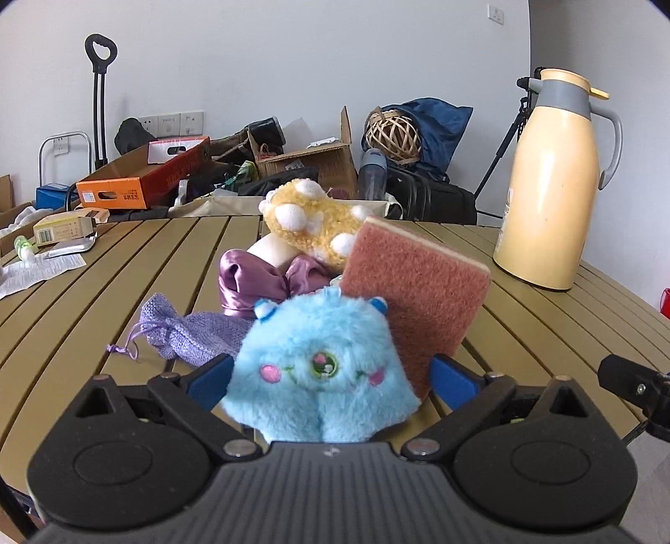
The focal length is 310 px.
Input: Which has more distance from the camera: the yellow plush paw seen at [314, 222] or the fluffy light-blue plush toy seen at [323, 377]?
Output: the yellow plush paw
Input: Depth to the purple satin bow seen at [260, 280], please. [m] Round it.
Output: ~0.23 m
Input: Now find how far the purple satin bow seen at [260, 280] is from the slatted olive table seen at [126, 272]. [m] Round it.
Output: ~0.22 m
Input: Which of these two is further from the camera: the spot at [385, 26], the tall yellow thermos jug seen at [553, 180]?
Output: the spot at [385, 26]
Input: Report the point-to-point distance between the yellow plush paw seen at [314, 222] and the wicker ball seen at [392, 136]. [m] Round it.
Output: ~0.83 m
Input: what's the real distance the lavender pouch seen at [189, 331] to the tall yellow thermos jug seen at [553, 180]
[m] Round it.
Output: ~0.43 m
